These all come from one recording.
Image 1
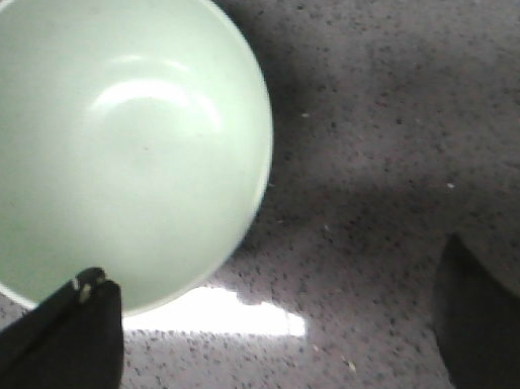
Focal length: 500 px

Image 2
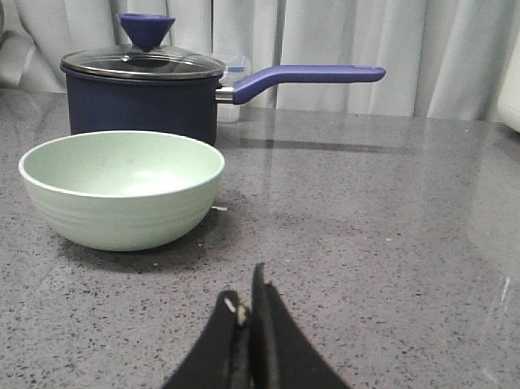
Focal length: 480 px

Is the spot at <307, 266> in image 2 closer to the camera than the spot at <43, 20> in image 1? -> Nope.
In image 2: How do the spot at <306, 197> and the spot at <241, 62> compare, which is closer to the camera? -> The spot at <306, 197>.
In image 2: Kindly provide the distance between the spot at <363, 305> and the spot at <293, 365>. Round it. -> 0.21m.
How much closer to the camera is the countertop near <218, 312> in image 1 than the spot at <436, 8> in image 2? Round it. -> 0.45m.
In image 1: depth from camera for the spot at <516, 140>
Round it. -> 0.23m.
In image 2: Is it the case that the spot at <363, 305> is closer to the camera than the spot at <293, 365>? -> Nope.
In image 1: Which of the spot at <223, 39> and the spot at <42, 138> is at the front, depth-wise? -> The spot at <223, 39>.
